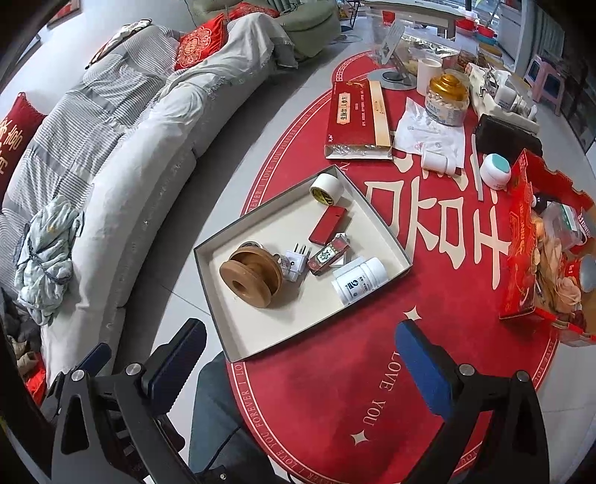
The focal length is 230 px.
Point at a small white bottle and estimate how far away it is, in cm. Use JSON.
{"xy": [369, 274], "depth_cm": 27.9}
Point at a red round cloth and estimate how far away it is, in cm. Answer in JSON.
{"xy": [330, 402], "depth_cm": 26.9}
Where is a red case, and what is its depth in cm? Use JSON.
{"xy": [326, 229], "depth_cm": 33.6}
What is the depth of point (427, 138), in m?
0.368
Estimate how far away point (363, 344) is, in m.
0.288
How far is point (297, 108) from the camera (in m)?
1.154
